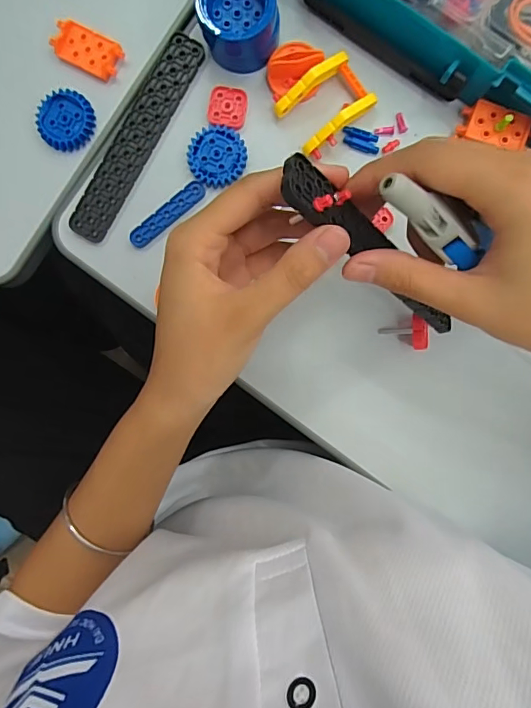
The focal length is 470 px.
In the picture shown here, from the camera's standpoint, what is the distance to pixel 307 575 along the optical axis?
20.4 cm

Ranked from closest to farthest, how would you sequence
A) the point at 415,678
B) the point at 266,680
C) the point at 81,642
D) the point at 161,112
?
the point at 415,678
the point at 266,680
the point at 81,642
the point at 161,112

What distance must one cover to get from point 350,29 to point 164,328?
0.239m

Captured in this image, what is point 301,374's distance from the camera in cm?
32.7

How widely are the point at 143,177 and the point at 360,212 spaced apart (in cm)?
16.4

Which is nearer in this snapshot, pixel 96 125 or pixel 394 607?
pixel 394 607

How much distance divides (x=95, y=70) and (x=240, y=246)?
179 mm

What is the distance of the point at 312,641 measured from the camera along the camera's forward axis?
0.592ft

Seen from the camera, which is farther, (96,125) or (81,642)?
(96,125)

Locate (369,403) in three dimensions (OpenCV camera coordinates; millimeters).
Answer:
(72, 34, 322)

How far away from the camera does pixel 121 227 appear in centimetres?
32.2

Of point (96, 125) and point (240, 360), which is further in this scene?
point (96, 125)

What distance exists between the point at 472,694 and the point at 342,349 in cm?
20.6

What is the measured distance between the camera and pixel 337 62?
0.304 metres

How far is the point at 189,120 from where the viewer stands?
1.037ft

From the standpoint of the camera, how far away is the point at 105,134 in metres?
0.322

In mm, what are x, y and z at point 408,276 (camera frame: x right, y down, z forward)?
(66, -36, 214)

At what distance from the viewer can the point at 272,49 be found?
1.018 ft

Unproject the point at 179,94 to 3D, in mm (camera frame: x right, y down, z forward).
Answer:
(-59, -177, 317)

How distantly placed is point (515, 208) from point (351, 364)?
0.161 m

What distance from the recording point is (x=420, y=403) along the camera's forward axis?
317mm

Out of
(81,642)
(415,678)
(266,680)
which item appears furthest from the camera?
(81,642)
